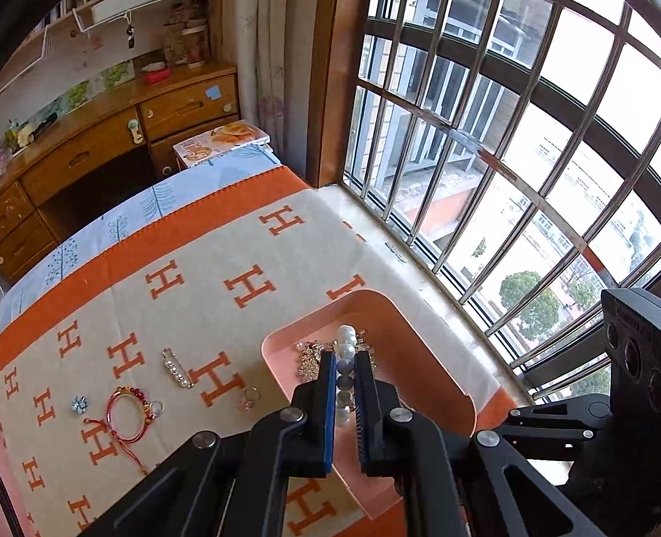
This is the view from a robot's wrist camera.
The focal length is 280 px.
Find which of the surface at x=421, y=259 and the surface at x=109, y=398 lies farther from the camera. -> the surface at x=421, y=259
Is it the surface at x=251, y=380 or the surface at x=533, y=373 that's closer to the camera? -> the surface at x=251, y=380
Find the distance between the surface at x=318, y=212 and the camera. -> roughly 39.1 centimetres
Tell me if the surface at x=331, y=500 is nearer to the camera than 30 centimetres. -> yes
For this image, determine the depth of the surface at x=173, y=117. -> roughly 72.0 centimetres
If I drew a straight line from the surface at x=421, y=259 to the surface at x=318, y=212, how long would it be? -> roughly 49.5 centimetres
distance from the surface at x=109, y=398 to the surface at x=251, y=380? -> roughly 17.6 centimetres
